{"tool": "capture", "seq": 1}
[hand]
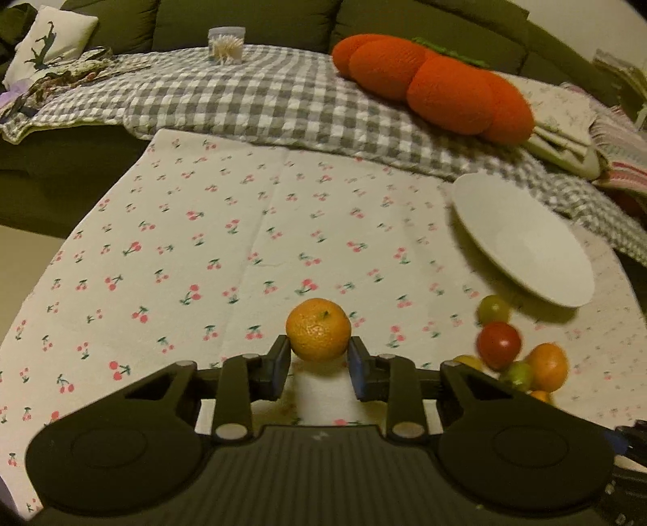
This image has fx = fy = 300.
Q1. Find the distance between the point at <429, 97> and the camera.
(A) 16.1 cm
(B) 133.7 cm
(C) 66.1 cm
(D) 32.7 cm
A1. D

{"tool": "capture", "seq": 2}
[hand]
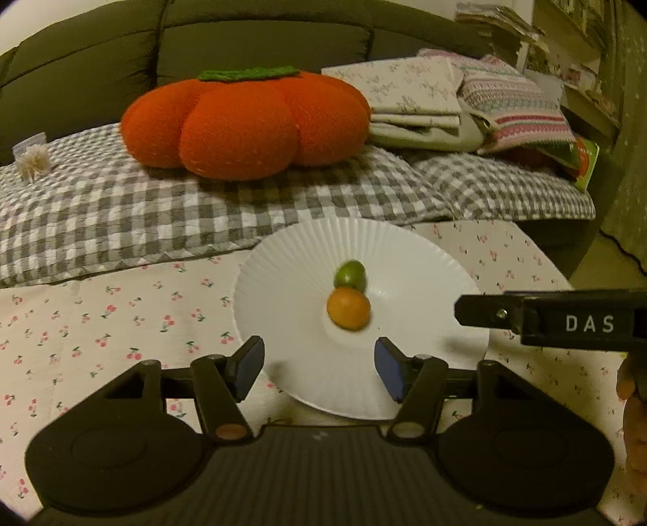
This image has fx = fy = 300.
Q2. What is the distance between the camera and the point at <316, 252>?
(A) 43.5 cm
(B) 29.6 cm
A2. B

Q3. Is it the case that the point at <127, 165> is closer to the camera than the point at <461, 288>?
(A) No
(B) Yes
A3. A

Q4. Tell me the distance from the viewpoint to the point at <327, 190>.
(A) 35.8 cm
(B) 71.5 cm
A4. A

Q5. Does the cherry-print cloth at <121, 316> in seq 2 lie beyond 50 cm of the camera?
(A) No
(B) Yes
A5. A

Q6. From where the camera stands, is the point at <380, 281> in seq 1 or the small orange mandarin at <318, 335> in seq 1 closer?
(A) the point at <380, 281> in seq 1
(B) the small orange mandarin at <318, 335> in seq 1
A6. B

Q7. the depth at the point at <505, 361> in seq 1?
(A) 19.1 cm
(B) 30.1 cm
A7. A

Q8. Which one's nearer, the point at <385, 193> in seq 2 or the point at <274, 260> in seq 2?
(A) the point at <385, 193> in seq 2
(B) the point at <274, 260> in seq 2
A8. B

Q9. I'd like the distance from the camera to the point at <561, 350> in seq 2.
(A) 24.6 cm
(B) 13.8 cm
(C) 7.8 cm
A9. A

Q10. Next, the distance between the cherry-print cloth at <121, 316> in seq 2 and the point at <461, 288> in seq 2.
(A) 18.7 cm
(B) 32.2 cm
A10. B

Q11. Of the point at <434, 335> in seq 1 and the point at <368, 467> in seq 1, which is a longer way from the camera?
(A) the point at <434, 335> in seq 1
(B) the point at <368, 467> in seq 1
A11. A

